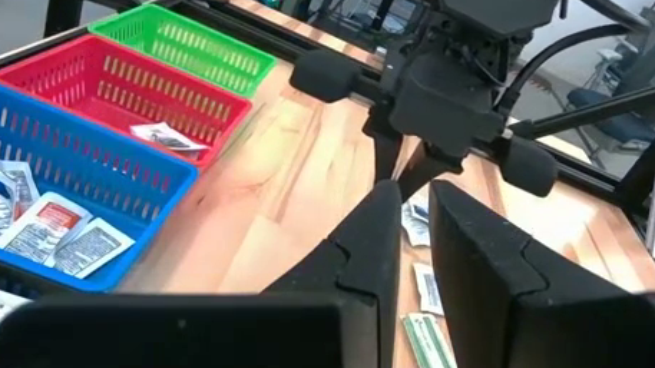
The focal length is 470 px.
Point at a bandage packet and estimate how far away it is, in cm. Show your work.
Position in the image: (53, 219)
Endpoints: (26, 212), (58, 245)
Size in the image = √((58 − 26)² + (245 − 212)²) = 46 px
Actual size ≈ 2.8 cm
Depth = focal length × actual size / size in the image = 470 × 2.8 / 46 = 28.6 cm
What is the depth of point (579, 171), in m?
0.74
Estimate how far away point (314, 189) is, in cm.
44.3
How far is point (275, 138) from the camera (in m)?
0.49
